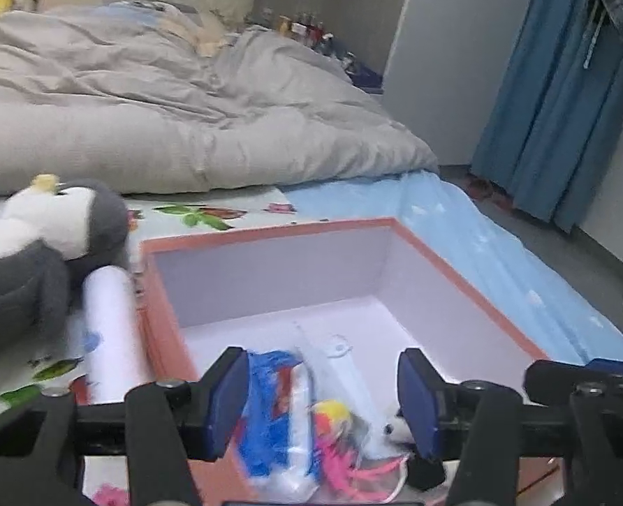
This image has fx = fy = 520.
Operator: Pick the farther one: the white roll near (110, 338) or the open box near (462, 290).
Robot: Farther: the open box
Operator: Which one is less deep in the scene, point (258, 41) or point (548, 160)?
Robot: The closer one is point (258, 41).
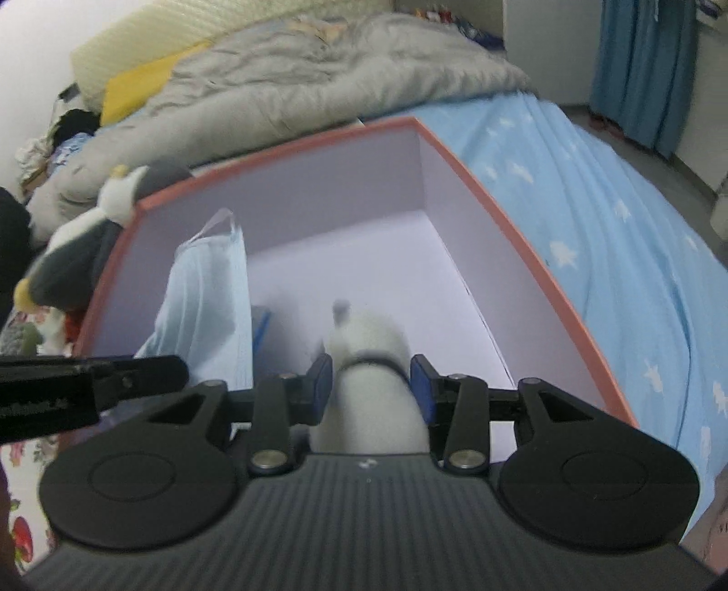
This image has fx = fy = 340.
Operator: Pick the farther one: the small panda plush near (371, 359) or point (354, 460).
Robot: Farther: the small panda plush near (371, 359)
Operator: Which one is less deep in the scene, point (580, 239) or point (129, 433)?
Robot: The closer one is point (129, 433).
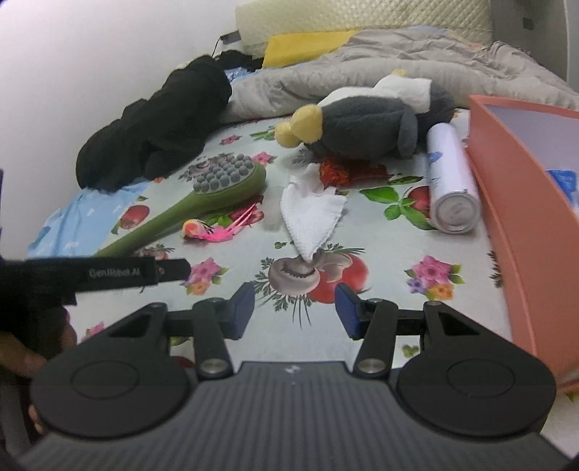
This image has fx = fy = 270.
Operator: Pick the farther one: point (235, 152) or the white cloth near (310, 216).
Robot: Farther: point (235, 152)
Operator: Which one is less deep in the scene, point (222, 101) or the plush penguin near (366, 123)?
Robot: The closer one is the plush penguin near (366, 123).
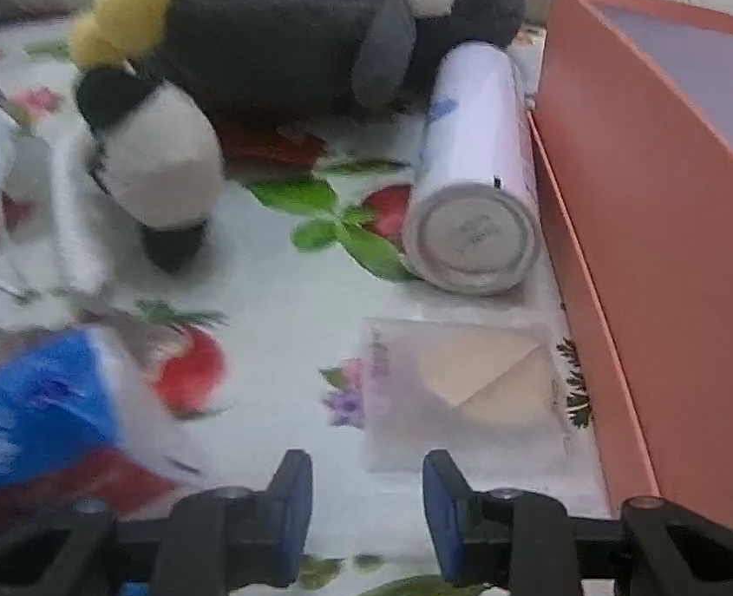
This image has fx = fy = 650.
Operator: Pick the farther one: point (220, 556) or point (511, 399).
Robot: Farther: point (511, 399)
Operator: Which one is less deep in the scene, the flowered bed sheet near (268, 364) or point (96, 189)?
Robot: The closer one is the flowered bed sheet near (268, 364).
